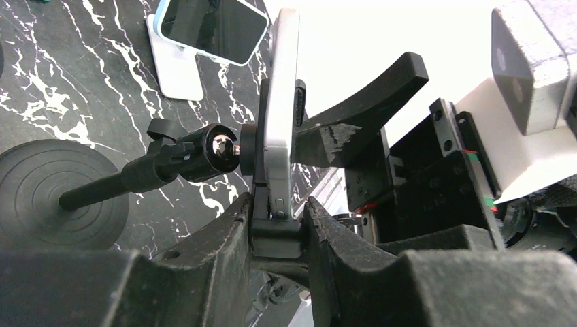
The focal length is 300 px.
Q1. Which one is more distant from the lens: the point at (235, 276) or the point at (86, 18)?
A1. The point at (86, 18).

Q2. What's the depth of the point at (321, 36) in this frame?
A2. 64.9 cm.

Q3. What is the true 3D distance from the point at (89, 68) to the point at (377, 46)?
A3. 52.5 cm.

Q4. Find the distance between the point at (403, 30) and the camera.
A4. 58.0 cm.

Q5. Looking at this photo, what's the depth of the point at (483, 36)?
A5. 53.1 cm.

